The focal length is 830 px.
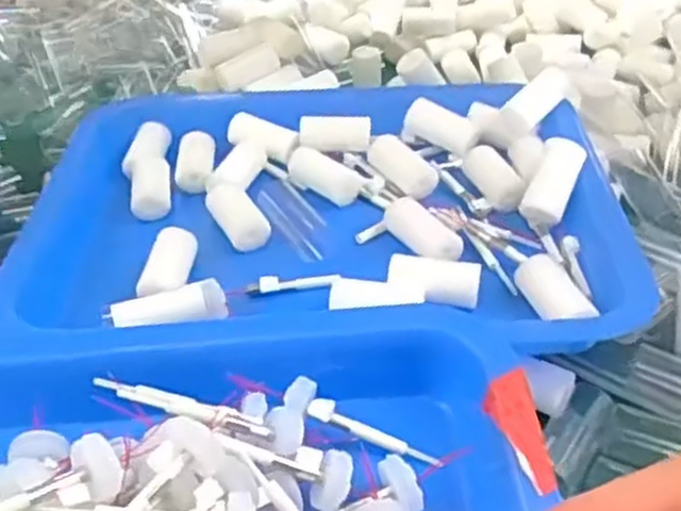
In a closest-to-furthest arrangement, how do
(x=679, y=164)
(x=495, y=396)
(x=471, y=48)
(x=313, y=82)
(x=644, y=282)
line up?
(x=495, y=396) < (x=644, y=282) < (x=679, y=164) < (x=313, y=82) < (x=471, y=48)

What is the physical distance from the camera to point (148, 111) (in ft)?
1.658

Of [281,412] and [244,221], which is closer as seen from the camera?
[281,412]

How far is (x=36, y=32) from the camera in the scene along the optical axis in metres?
0.640

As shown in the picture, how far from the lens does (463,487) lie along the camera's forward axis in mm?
294

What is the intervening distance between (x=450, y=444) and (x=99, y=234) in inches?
8.30

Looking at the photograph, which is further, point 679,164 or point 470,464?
point 679,164

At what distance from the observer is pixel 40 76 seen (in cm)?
61.0

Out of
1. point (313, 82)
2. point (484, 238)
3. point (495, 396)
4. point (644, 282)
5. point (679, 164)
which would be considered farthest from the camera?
point (313, 82)

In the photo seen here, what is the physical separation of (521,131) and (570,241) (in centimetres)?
8.5

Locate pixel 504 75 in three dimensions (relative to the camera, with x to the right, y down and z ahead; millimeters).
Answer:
(109, -120, 553)

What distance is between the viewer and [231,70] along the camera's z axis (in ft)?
1.756

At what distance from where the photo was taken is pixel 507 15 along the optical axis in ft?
2.059

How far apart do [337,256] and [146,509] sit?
0.604ft

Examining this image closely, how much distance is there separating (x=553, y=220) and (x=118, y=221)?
220 millimetres

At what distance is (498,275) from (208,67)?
261 mm

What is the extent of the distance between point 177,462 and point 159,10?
0.493 metres

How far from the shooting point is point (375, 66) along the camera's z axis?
57.1 cm

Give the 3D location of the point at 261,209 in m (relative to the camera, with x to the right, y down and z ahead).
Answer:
(-0.041, -0.024, 0.423)

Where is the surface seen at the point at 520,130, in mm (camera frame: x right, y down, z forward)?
(99, -68, 457)

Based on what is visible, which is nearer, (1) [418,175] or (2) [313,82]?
(1) [418,175]

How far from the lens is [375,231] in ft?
1.372

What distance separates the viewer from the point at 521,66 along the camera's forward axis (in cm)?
55.5
